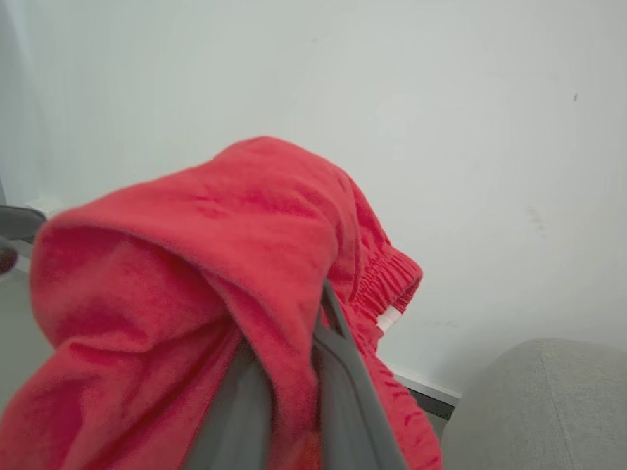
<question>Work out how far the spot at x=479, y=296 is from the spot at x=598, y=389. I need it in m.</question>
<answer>Around 0.253 m.</answer>
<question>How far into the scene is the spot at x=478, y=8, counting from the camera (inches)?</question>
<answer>Around 17.5 in.</answer>
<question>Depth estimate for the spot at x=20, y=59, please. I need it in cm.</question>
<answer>Around 73.6 cm.</answer>
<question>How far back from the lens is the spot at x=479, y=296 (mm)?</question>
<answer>Around 571 mm.</answer>
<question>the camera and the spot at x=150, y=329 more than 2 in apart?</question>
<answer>Yes.</answer>
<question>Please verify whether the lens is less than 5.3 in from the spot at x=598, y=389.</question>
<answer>No.</answer>
